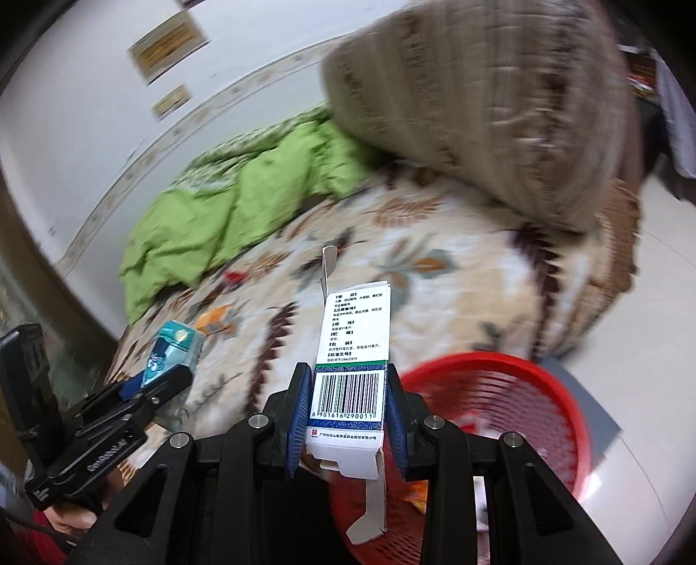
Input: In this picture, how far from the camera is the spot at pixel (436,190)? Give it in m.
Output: Around 0.50 m
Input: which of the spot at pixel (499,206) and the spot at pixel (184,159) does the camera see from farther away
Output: The spot at pixel (184,159)
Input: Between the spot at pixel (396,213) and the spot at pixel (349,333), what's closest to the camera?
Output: The spot at pixel (349,333)
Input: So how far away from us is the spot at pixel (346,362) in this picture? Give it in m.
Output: Around 0.11 m
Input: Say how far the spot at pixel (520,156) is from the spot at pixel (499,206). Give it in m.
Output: Around 0.15 m
